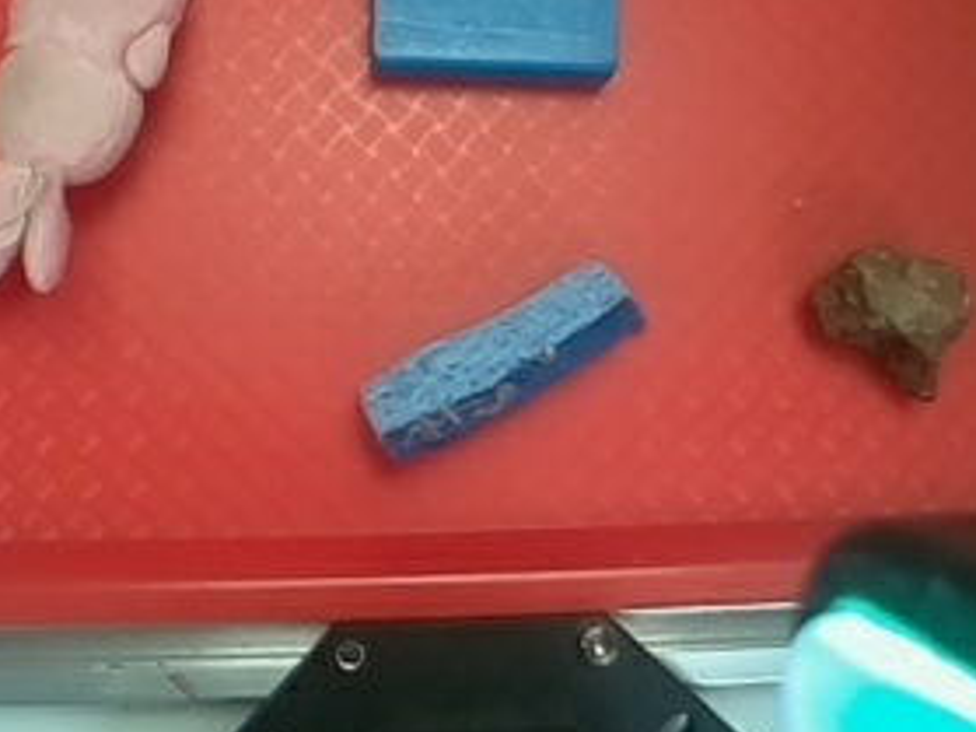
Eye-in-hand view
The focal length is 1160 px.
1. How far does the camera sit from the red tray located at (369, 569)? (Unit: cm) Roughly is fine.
28 cm.
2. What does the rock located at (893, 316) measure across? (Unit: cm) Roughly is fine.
3 cm.
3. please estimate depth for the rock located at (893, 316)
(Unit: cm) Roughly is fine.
28 cm.
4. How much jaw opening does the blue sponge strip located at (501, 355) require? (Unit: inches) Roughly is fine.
1 in.
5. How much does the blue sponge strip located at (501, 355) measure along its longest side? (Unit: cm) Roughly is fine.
7 cm.
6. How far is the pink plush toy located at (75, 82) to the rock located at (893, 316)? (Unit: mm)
209 mm.
